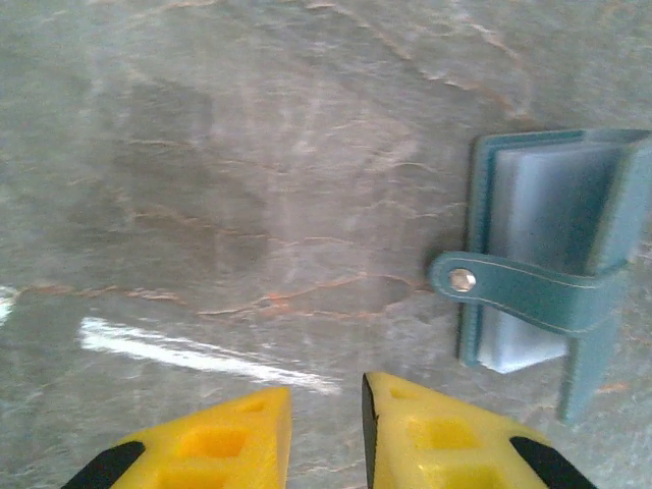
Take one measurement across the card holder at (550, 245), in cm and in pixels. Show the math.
Physical size ≈ 10.8 cm
Opposite edges: (503, 372), (568, 131)
Apparent size = √((568 - 503)² + (372 - 131)²) = 250 px
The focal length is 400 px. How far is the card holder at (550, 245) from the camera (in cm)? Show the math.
Distance = focal length · physical size / apparent size = 400 · 10.8 / 250 = 17.3 cm
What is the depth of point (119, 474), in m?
0.058
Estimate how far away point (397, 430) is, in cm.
6.4
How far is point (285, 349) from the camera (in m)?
0.154
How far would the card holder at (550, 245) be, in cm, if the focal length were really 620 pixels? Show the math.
Distance = focal length · physical size / apparent size = 620 · 10.8 / 250 = 26.8 cm
